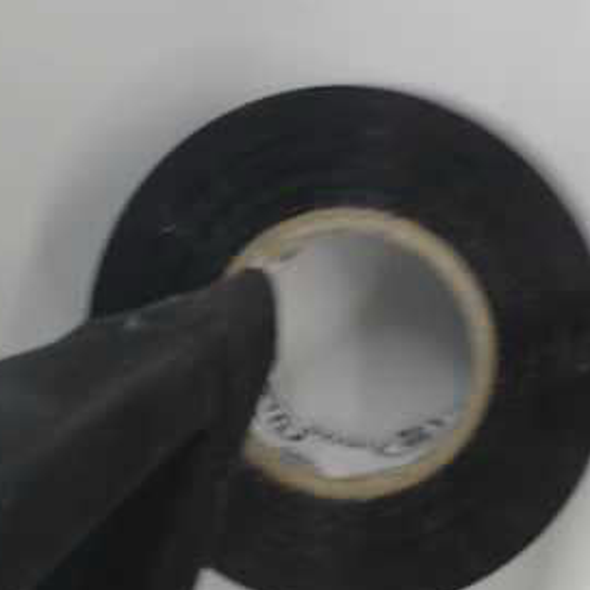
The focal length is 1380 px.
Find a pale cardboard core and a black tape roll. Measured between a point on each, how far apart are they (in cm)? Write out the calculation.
Pale cardboard core: at (380, 385), depth ≈ 19.0 cm
Black tape roll: at (298, 152), depth ≈ 17.2 cm
Gap across the image ≈ 3.2 cm
Depth gap = 19.0 − 17.2 = 1.8 cm
Total distance = √(gap across the image² + depth gap²) = √(3.2² + 1.8²) = 3.7 cm
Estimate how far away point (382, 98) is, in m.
0.170
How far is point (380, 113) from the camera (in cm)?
17.1
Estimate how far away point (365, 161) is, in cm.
17.1
